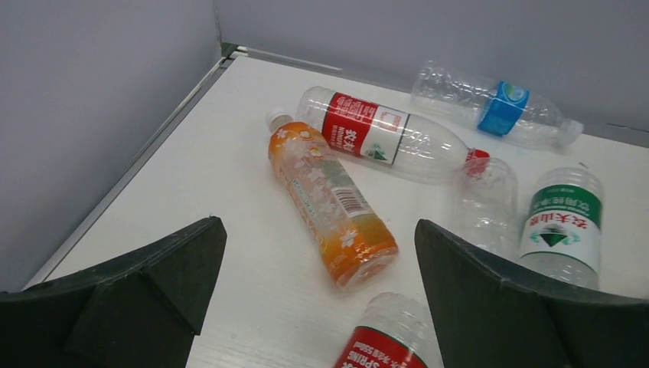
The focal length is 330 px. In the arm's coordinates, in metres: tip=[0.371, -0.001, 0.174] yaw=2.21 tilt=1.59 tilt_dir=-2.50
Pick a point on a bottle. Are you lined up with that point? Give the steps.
Bottle: at (352, 235)
Spot straight below the gripper: (308, 336)
Offset right in the picture ≈ 0.031 m
Offset up in the picture ≈ 0.062 m
Picture right, in the arm's axes = (cos(yaw), sin(yaw)) = (cos(2.21), sin(2.21)) = (-0.597, 0.803)
Picture up, in the arm's axes = (-sin(yaw), cos(yaw)) = (-0.803, -0.597)
Move = offset right × picture right + offset up × picture up = 0.031 × (-0.597, 0.803) + 0.062 × (-0.803, -0.597) = (-0.068, -0.012) m
New position = tip + move = (0.371, -0.001) + (-0.068, -0.012) = (0.303, -0.013) m
Distance to move = √((-0.068)² + (-0.012)²) = 0.069 m
Lined up (within 0.02 m)? 0.069 ≥ 0.02, so no
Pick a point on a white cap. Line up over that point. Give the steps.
White cap: at (571, 129)
Spot straight below the gripper: (308, 336)
Offset right in the picture ≈ 0.326 m
Offset up in the picture ≈ 0.252 m
Picture right, in the arm's axes = (cos(yaw), sin(yaw)) = (cos(2.21), sin(2.21)) = (-0.597, 0.803)
Picture up, in the arm's axes = (-sin(yaw), cos(yaw)) = (-0.803, -0.597)
Move = offset right × picture right + offset up × picture up = 0.326 × (-0.597, 0.803) + 0.252 × (-0.803, -0.597) = (-0.397, 0.111) m
New position = tip + move = (0.371, -0.001) + (-0.397, 0.111) = (-0.026, 0.110) m
Distance to move = √((-0.397)² + 0.111²) = 0.412 m
Lined up before the move (within 0.02 m)? 0.412 ≥ 0.02, so no
